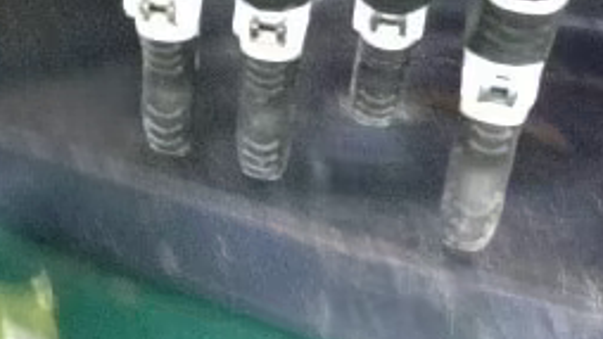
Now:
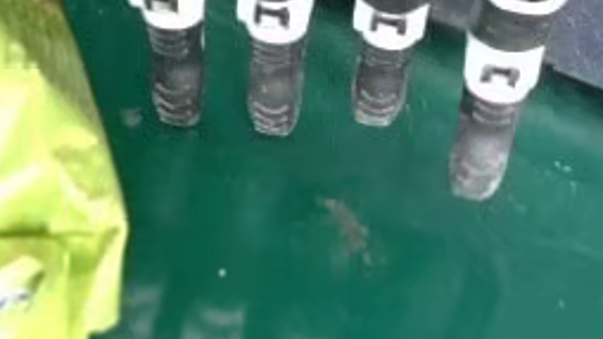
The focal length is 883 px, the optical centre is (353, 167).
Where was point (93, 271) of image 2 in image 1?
out of view
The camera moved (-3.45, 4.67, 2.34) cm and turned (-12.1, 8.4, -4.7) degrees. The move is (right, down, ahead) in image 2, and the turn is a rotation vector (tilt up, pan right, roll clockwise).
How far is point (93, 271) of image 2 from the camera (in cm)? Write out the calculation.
Same point in image 1: out of view, so can't triangulate
Estimated depth ≈ 10.6 cm
